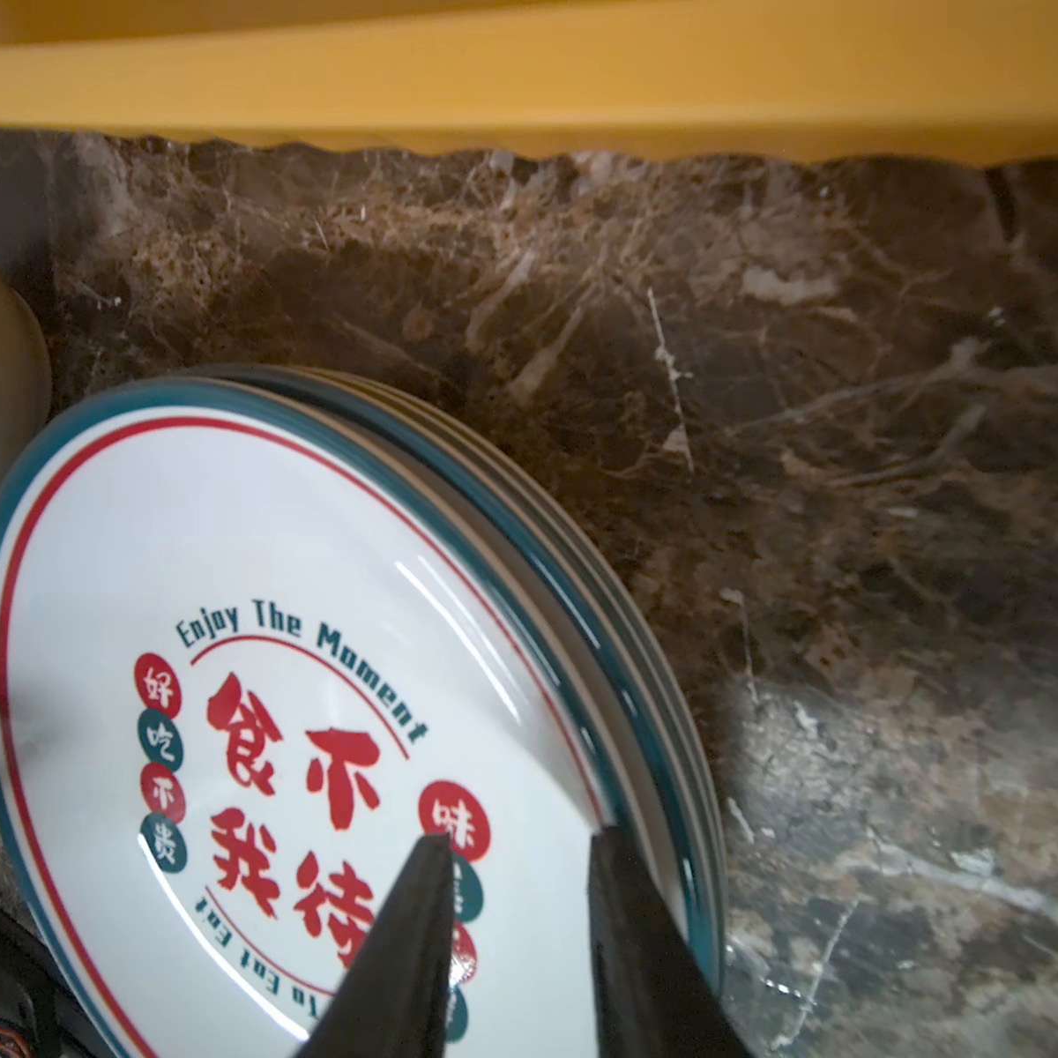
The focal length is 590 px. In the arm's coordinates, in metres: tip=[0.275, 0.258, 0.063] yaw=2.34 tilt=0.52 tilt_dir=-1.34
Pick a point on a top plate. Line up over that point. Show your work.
Top plate: at (268, 689)
Going straight down, the gripper lands at: (548, 814)
Gap right in the picture ≈ -0.075 m
Gap up in the picture ≈ 0.004 m
Picture right, in the arm's axes = (cos(yaw), sin(yaw)) = (cos(2.34), sin(2.34)) = (-0.696, 0.718)
Picture up, in the arm's axes = (-sin(yaw), cos(yaw)) = (-0.718, -0.696)
Move = gap right * picture right + gap up * picture up = -0.075 * (-0.696, 0.718) + 0.004 * (-0.718, -0.696) = (0.049, -0.057) m
Goal = tip + move = (0.275, 0.258) + (0.049, -0.057) = (0.324, 0.201) m
Distance to move = sqrt(0.049^2 + (-0.057)^2) = 0.075 m
Lined up before the move (within 0.02 m)? 0.075 >= 0.02, so no
